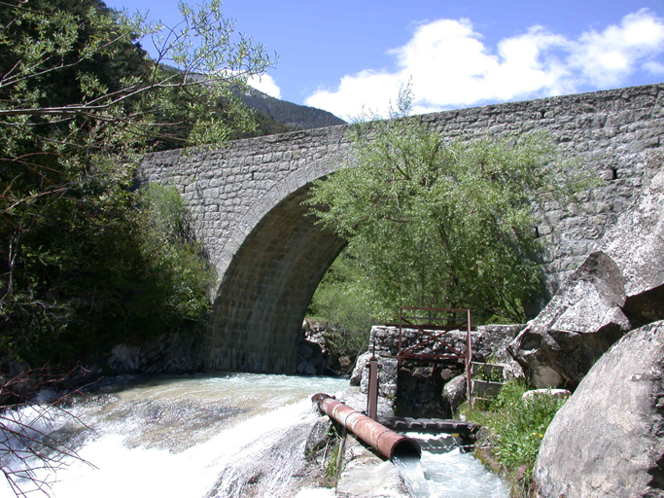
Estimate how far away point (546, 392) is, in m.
3.980
